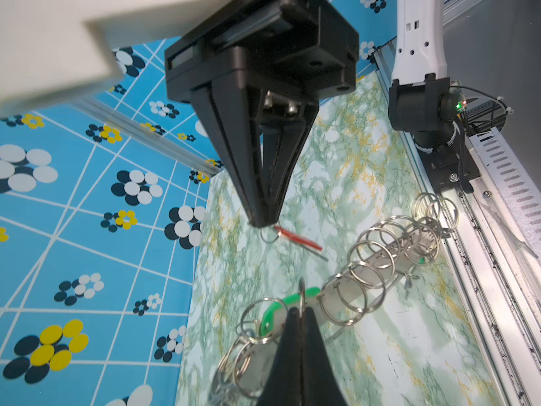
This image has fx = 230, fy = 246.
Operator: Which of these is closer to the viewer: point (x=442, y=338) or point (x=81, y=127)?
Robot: Point (x=442, y=338).
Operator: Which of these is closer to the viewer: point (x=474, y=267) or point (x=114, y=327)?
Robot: Point (x=474, y=267).
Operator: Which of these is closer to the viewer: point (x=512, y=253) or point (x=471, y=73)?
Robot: Point (x=512, y=253).
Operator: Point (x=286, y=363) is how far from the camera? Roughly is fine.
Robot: 7 cm.
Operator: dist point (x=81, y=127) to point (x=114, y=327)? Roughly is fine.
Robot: 52 cm.
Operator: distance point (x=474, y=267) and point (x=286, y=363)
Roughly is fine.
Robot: 37 cm.
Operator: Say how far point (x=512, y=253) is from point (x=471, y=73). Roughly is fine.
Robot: 32 cm.
